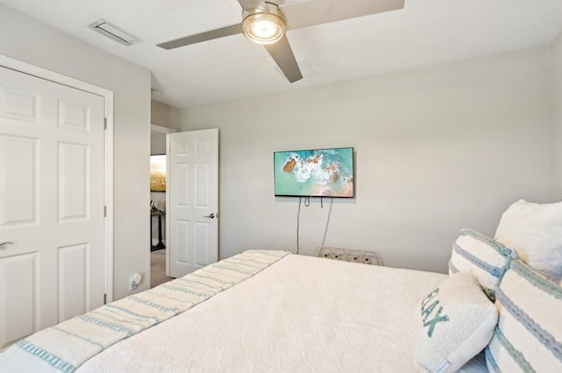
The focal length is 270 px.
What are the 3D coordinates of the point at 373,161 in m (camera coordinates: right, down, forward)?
(0.98, -0.26, 2.88)

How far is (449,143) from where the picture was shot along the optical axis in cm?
259

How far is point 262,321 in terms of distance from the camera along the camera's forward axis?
1239 millimetres

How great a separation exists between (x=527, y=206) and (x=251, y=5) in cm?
170

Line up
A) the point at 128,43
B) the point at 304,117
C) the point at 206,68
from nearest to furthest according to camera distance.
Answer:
the point at 128,43, the point at 206,68, the point at 304,117

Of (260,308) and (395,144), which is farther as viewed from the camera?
(395,144)

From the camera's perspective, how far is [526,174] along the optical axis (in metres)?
2.35

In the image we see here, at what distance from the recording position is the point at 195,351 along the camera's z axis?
100cm

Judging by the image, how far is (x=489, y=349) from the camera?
2.87 ft

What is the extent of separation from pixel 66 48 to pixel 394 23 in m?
2.50

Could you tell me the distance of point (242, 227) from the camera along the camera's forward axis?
3538 mm

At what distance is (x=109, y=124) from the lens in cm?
238

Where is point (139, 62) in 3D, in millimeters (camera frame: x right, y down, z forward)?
(-1345, -1183, 2555)

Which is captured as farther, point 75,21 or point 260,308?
point 75,21

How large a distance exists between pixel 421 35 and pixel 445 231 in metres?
1.74

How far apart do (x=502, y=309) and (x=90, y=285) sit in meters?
2.75

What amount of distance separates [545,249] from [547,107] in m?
1.93

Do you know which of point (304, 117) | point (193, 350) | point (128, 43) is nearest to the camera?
point (193, 350)

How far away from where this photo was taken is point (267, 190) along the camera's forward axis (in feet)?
11.2

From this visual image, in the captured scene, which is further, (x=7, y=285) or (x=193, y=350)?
(x=7, y=285)

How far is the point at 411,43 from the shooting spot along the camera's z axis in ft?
7.38

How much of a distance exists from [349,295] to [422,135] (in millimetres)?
1893

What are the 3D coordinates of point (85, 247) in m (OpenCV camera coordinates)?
(-1.65, 0.52, 2.23)
